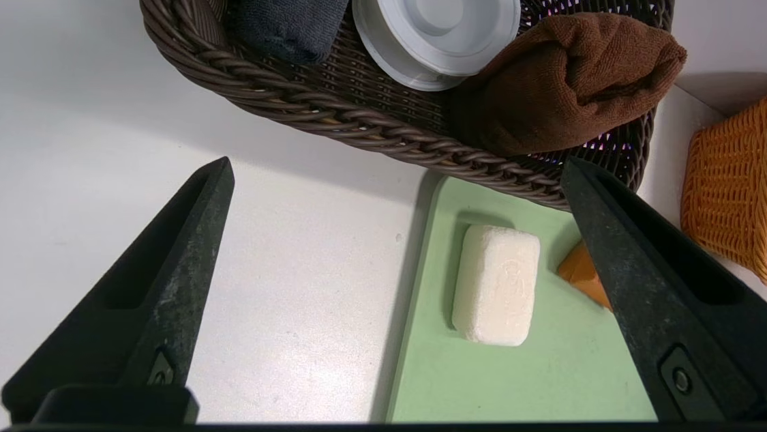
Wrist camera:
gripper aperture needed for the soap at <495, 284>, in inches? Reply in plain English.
2.4 inches wide.
